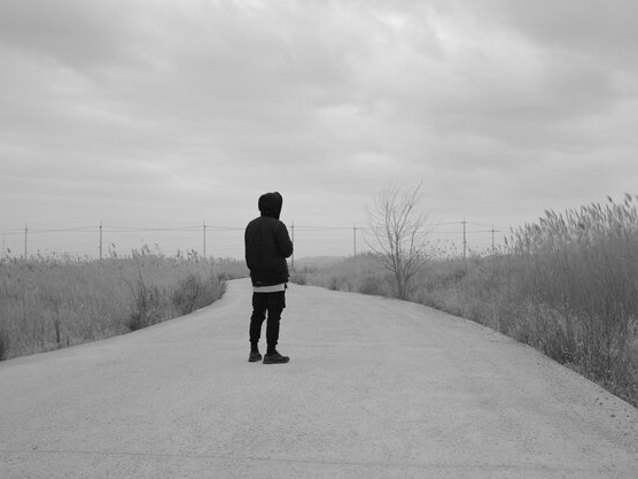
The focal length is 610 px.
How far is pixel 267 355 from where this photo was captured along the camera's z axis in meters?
7.37

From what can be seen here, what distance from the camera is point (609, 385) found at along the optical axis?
6.10 m

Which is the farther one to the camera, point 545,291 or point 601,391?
point 545,291

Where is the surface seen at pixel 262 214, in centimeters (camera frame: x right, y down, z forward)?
(-71, -32, 764)

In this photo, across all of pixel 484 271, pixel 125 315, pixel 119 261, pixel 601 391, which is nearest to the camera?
pixel 601 391

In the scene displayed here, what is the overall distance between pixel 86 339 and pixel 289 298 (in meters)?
7.25

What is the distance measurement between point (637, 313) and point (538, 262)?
2648 millimetres

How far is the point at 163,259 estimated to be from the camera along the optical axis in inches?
1132

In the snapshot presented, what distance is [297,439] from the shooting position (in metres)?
4.41

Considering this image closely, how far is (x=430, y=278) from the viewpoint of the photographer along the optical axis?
2218 centimetres

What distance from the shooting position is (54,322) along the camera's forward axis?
12259 millimetres

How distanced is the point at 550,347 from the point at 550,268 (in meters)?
3.87

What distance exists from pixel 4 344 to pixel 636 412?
28.6ft

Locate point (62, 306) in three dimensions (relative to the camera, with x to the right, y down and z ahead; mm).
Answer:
(-6396, 1660, 15112)

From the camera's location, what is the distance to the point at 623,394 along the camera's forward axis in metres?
5.78

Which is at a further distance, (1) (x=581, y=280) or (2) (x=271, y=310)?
(1) (x=581, y=280)

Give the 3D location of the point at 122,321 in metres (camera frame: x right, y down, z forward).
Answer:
(-3.99, 1.65, 12.28)

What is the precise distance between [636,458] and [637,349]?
3.33 metres

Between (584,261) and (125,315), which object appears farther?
(125,315)

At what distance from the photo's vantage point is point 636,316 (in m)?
9.11

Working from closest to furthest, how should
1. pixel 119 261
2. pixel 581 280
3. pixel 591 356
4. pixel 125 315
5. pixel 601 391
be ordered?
pixel 601 391 < pixel 591 356 < pixel 581 280 < pixel 125 315 < pixel 119 261

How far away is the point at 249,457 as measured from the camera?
406 centimetres

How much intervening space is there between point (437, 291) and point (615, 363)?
11.6 metres
